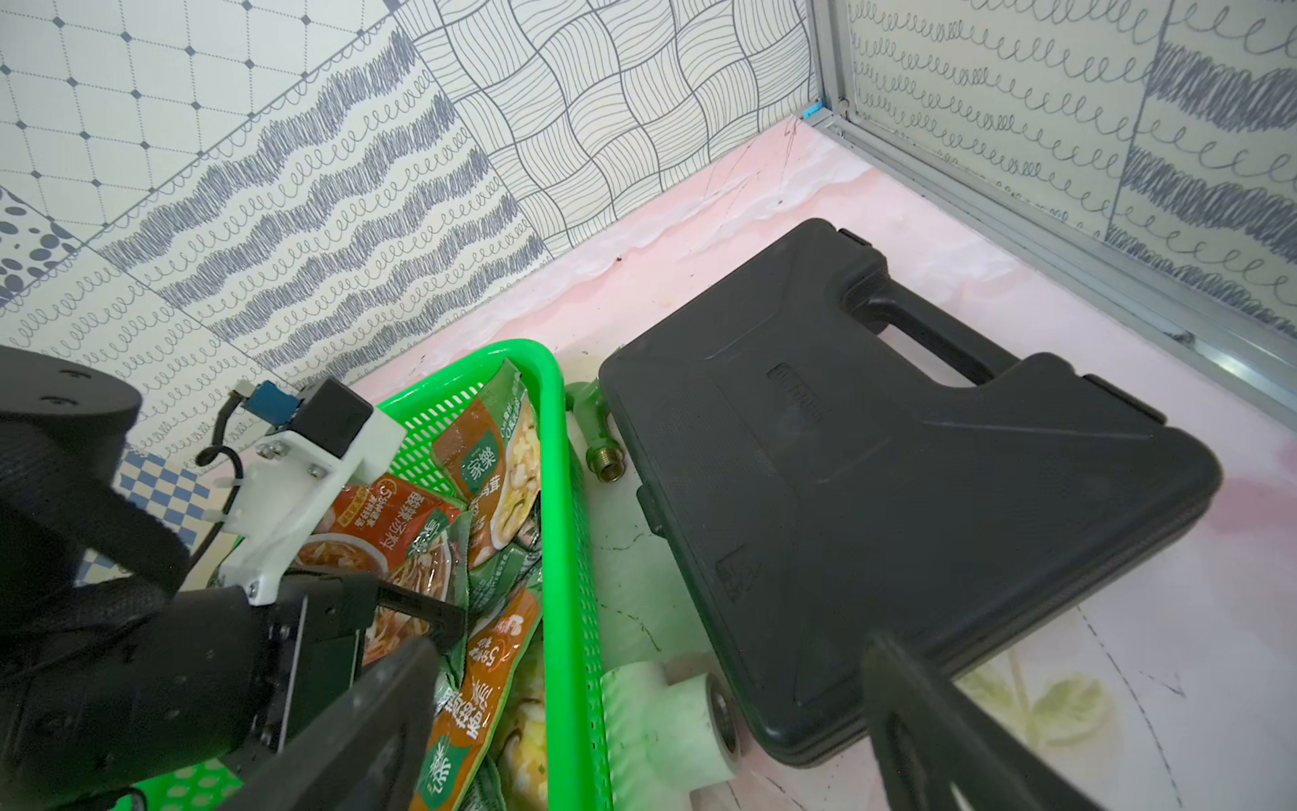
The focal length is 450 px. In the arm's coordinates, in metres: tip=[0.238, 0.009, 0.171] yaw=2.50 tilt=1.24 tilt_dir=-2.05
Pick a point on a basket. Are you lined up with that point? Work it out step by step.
Basket: pixel (576, 562)
Where the gripper would land if it went straight down: (759, 733)
Offset right in the picture ≈ -0.064 m
Offset up in the picture ≈ 0.057 m
Picture right, in the arm's axes = (cos(yaw), sin(yaw)) = (cos(2.50), sin(2.50)) = (-0.801, 0.598)
Picture up, in the arm's axes = (-sin(yaw), cos(yaw)) = (-0.598, -0.801)
Move = offset right × picture right + offset up × picture up = -0.064 × (-0.801, 0.598) + 0.057 × (-0.598, -0.801) = (0.017, -0.084) m
New position = tip + move = (0.238, 0.009) + (0.017, -0.084) = (0.255, -0.075) m
Length of the move = √(0.017² + (-0.084)²) = 0.086 m
Lined up (within 0.02 m)? 0.086 ≥ 0.02, so no
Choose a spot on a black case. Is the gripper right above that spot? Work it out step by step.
Black case: pixel (913, 490)
Where the gripper would land if it went straight down: (759, 733)
Offset right in the picture ≈ 0.077 m
Offset up in the picture ≈ 0.072 m
Picture right, in the arm's axes = (cos(yaw), sin(yaw)) = (cos(2.50), sin(2.50)) = (-0.801, 0.598)
Picture up, in the arm's axes = (-sin(yaw), cos(yaw)) = (-0.598, -0.801)
Move = offset right × picture right + offset up × picture up = 0.077 × (-0.801, 0.598) + 0.072 × (-0.598, -0.801) = (-0.105, -0.012) m
New position = tip + move = (0.238, 0.009) + (-0.105, -0.012) = (0.133, -0.003) m
Length of the move = √((-0.105)² + (-0.012)²) = 0.106 m
Lined up (within 0.02 m)? 0.106 ≥ 0.02, so no
